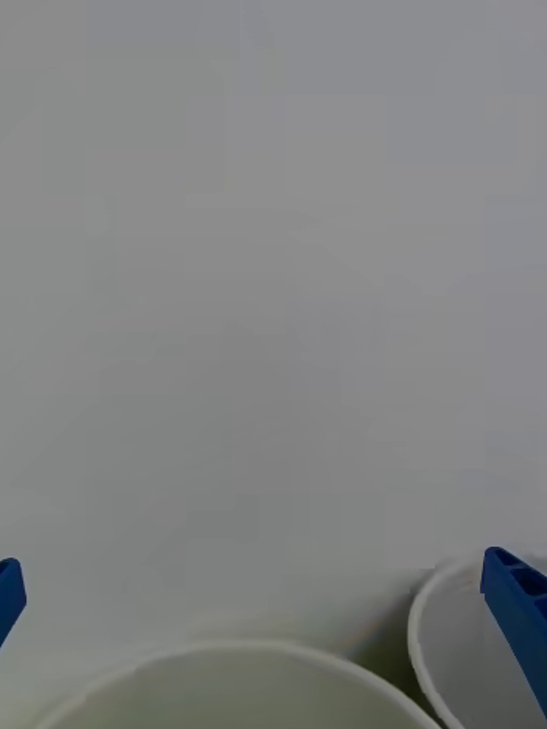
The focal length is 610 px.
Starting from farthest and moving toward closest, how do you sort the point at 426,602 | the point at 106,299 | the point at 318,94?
the point at 426,602
the point at 318,94
the point at 106,299

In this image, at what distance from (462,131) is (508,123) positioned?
3.0cm

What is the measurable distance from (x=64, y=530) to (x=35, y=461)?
1.40 inches

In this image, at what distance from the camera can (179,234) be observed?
0.298 metres

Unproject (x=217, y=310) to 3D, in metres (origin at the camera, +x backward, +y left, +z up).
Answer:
(-0.303, 0.028, 0.026)

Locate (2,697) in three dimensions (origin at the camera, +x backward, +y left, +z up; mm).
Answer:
(-276, 128, -157)

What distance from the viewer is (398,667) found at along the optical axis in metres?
0.388

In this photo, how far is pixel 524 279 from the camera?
0.359 metres

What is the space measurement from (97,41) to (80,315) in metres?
0.124

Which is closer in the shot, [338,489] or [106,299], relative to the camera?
[106,299]

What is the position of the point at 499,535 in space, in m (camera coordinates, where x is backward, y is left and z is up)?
(-0.407, -0.151, -0.115)

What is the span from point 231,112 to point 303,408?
0.499 ft

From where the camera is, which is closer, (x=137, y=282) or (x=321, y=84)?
(x=137, y=282)

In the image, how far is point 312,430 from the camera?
1.057 feet

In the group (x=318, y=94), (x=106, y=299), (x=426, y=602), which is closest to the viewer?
(x=106, y=299)

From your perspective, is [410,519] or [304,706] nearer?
[304,706]

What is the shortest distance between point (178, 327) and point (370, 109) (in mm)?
155

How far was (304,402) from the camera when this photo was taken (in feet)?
1.048

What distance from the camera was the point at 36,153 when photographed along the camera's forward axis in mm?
279

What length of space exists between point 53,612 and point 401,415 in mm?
206

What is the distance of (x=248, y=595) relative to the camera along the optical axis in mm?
324

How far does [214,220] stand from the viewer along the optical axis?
0.991ft

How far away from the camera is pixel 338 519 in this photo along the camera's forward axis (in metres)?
0.338
